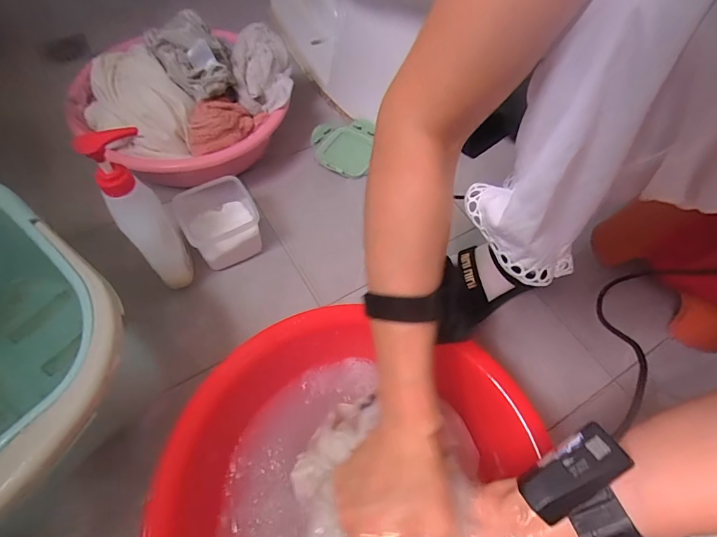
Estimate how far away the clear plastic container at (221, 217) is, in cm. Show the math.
Opposite edges: (201, 184), (240, 262)
True span ≈ 13.3 cm
Apparent span = √((240 − 201)² + (262 − 184)²) = 87 px
Focal length ≈ 400 px
Depth = focal length × true span ÷ apparent span = 400 × 13.3 ÷ 87 = 61.1 cm
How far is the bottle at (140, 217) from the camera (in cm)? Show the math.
Opposite edges: (101, 130), (180, 288)
True span ≈ 21.6 cm
Apparent span = √((180 − 101)² + (288 − 130)²) = 177 px
Depth = focal length × true span ÷ apparent span = 400 × 21.6 ÷ 177 = 48.8 cm
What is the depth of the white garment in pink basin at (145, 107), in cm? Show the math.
Opposite edges: (139, 43), (139, 155)
True span ≈ 16.8 cm
Apparent span = 155 − 43 = 112 px
Depth = focal length × true span ÷ apparent span = 400 × 16.8 ÷ 112 = 60.0 cm
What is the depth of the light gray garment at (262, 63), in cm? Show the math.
Opposite edges: (256, 22), (268, 112)
True span ≈ 15.0 cm
Apparent span = √((268 − 256)² + (112 − 22)²) = 91 px
Depth = focal length × true span ÷ apparent span = 400 × 15.0 ÷ 91 = 65.9 cm
